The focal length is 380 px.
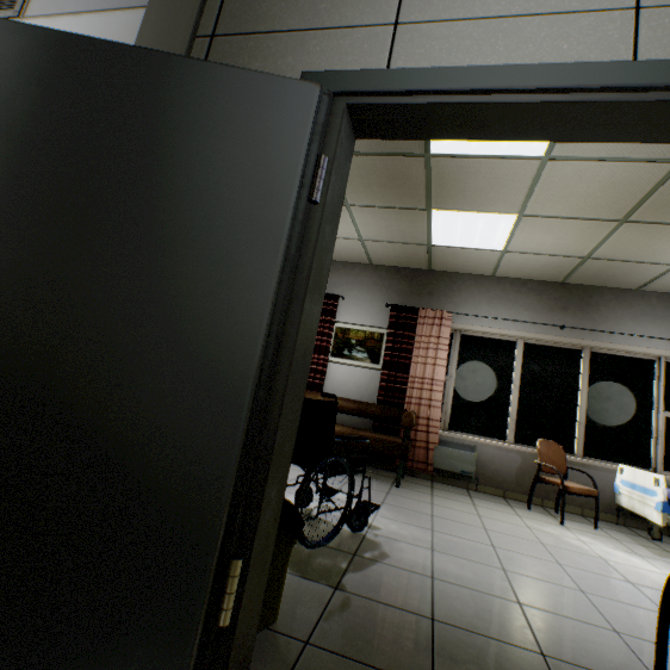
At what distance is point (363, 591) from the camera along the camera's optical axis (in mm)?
2054

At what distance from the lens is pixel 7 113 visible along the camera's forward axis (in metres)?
1.29

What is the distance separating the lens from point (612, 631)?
211 centimetres

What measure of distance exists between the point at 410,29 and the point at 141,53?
0.99m

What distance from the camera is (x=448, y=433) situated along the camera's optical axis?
5.68 meters

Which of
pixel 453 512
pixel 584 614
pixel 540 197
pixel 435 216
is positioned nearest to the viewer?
pixel 584 614

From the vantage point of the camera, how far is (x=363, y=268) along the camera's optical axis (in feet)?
21.7

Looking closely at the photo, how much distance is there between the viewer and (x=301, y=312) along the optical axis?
131 centimetres

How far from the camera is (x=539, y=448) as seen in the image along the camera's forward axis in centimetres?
500

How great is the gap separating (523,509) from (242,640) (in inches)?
186

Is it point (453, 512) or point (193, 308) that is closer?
point (193, 308)

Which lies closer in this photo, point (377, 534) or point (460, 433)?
point (377, 534)

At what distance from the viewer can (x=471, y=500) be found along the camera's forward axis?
4.86m

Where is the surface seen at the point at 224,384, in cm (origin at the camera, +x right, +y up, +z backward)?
(-34, -15, -118)

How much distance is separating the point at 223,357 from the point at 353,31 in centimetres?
138

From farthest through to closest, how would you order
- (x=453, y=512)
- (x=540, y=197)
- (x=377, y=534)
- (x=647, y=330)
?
(x=647, y=330)
(x=453, y=512)
(x=540, y=197)
(x=377, y=534)

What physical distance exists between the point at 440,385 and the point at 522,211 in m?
2.77

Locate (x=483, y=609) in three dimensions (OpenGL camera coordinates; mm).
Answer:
(811, -1493, -2090)

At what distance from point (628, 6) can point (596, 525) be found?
203 inches

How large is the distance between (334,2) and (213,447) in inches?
70.2

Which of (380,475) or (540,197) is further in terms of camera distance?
(380,475)

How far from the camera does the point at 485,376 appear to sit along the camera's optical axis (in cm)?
597

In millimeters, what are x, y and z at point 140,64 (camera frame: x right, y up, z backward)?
(-683, 950, -1337)
